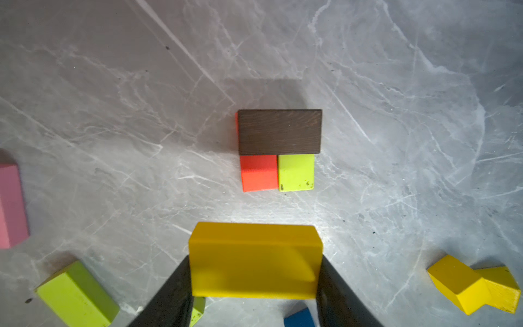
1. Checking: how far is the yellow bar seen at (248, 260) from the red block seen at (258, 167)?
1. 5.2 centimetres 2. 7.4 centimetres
2. 7.4 centimetres
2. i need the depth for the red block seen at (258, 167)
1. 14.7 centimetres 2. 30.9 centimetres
1. 14.7 centimetres
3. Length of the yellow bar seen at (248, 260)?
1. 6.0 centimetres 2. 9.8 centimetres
1. 6.0 centimetres
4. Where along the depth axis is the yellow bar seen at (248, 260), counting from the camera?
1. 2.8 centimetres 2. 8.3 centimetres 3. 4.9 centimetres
2. 8.3 centimetres
